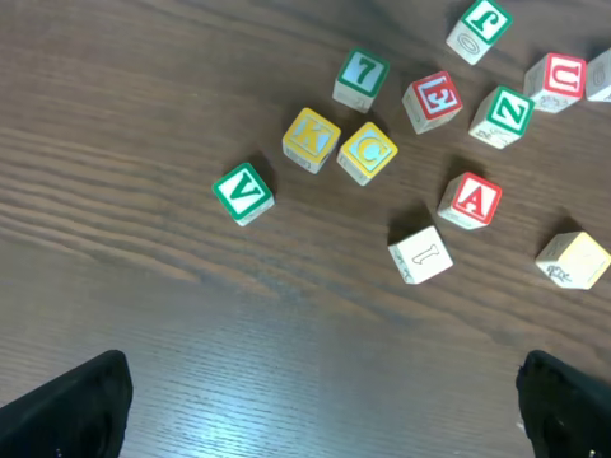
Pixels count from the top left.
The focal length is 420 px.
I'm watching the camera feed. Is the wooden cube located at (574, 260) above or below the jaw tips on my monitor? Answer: Above
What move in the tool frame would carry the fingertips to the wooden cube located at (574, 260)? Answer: Right 17.6 cm, down 7.2 cm, forward 17.6 cm
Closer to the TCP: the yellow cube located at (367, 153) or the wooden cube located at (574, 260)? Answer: The yellow cube
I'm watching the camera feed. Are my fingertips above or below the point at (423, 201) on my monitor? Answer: Below
